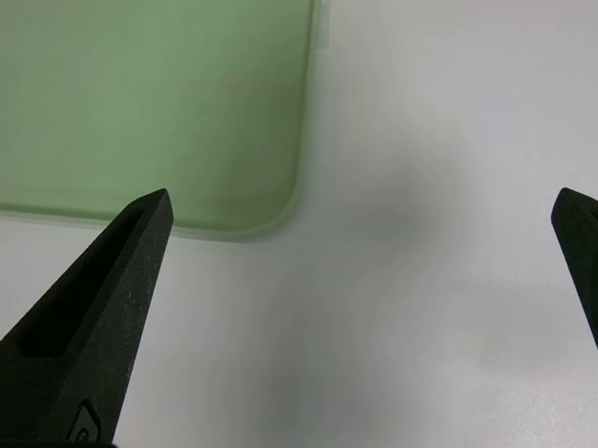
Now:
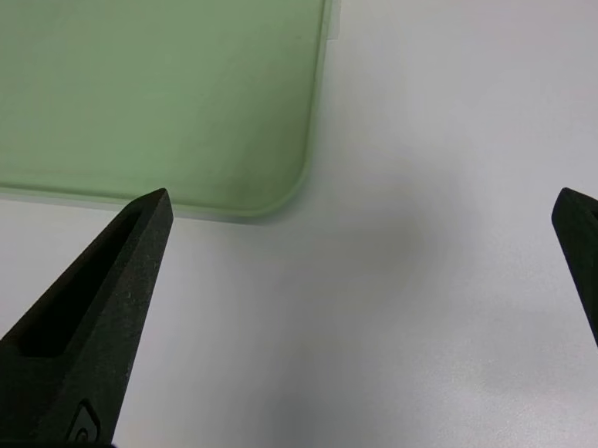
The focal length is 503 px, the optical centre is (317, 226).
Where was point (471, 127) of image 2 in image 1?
[468, 138]
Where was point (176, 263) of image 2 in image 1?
[169, 284]
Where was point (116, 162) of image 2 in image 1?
[102, 180]
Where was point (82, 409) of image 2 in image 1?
on the gripper
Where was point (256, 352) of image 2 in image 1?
[255, 374]
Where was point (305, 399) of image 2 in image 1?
[305, 419]
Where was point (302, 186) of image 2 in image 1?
[295, 202]
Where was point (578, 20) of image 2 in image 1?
[578, 22]
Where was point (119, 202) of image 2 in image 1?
[107, 222]
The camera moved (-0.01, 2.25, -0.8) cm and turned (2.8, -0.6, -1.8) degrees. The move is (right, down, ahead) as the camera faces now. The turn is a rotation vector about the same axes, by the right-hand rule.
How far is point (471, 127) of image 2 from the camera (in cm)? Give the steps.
Same point in image 1: (468, 138)
Lens distortion: small
Without the rotation = (468, 138) rotated by (-2.8, 0.6, 1.8) degrees = (475, 168)
Shift in y = 168 - 127 = 41 px
Pixels from centre = 168 - 226 = -58 px
Depth = (focal length · move down - pixels from centre · move ahead) / shift = (503 · 2.25 - (-58) · (-0.8)) / 41 = (1131.75 - 46.4) / 41 = 1085.35 / 41 = 26.5 cm
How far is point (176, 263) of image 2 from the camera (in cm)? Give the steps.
Same point in image 1: (169, 284)
Lens distortion: small
Without the rotation = (169, 284) rotated by (-2.8, 0.6, 1.8) degrees = (172, 304)
Shift in y = 304 - 263 = 41 px
Pixels from centre = 304 - 226 = 78 px
Depth = (focal length · move down - pixels from centre · move ahead) / shift = (503 · 2.25 - 78 · (-0.8)) / 41 = (1131.75 - (-62.4)) / 41 = 1194.15 / 41 = 29.1 cm
